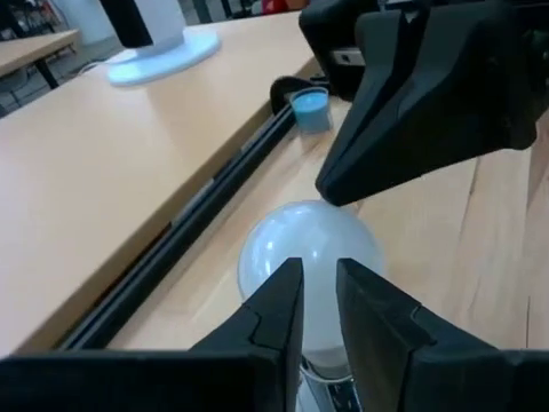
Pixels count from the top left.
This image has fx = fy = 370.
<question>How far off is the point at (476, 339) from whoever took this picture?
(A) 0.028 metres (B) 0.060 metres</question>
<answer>(B) 0.060 metres</answer>
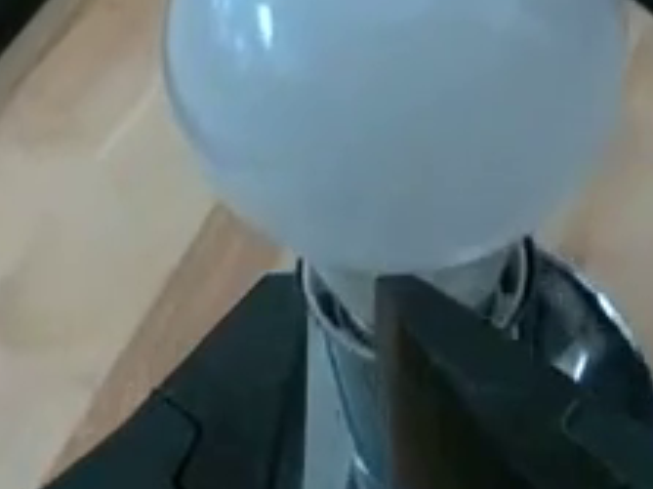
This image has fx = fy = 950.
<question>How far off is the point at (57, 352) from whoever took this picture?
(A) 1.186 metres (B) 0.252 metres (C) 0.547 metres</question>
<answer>(B) 0.252 metres</answer>
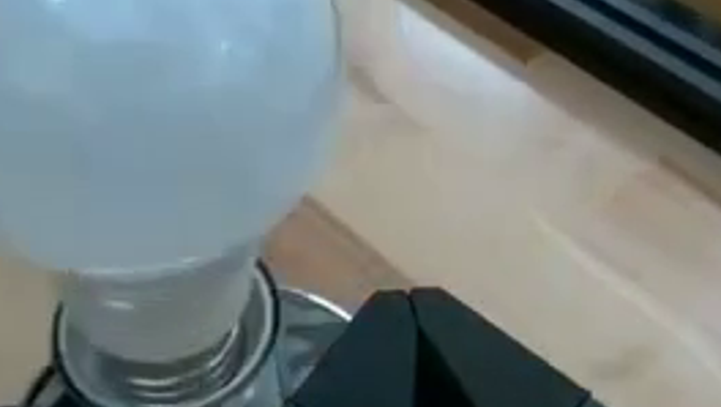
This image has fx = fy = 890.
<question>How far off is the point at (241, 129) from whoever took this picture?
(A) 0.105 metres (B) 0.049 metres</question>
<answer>(A) 0.105 metres</answer>
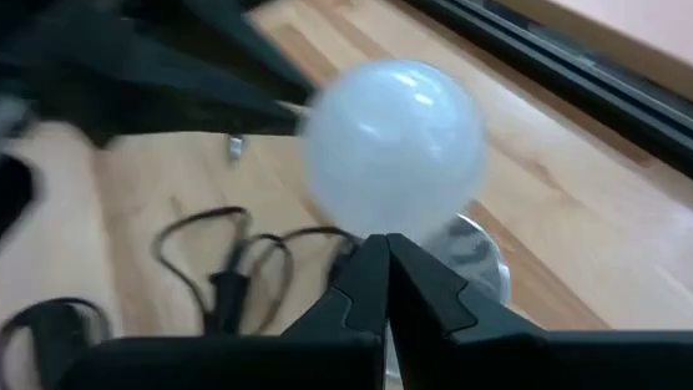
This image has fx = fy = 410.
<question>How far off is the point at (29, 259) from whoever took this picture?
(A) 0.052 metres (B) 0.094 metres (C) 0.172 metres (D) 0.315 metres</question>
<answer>(D) 0.315 metres</answer>
